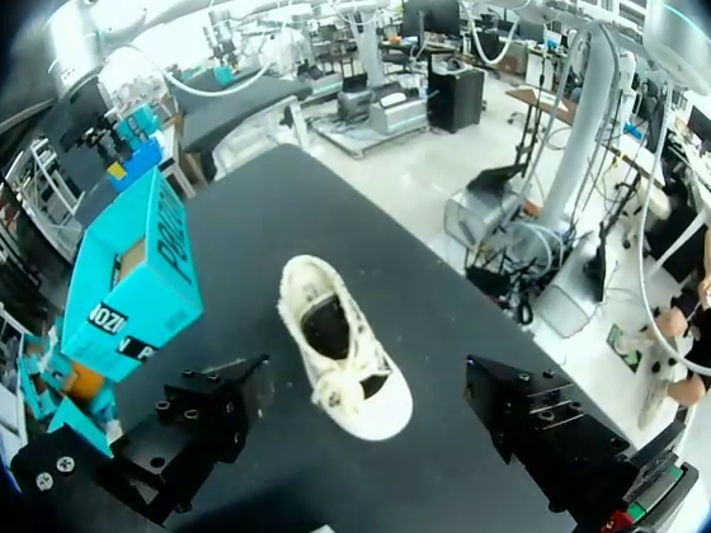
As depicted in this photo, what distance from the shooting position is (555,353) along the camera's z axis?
2.881 feet

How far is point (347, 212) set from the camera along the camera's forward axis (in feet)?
1.613

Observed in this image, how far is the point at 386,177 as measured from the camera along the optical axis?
1711mm

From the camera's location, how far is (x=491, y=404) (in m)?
0.077

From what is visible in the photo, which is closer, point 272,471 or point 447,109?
point 272,471

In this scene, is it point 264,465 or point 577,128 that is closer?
point 264,465

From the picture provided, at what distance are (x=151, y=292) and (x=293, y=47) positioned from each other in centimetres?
389.1

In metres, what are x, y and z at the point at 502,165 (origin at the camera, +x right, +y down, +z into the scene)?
(1.092, -0.763, 1.698)

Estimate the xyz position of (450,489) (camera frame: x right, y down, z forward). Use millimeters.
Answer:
(107, 260, 218)

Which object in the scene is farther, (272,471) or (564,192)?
(564,192)

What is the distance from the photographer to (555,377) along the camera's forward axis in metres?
0.067

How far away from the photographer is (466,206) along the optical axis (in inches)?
41.07

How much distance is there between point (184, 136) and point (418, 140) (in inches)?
66.90

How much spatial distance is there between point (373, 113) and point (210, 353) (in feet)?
6.600

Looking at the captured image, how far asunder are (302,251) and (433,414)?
0.321 meters

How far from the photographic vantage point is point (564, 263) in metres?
0.826

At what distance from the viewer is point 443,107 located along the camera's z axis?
1828 millimetres
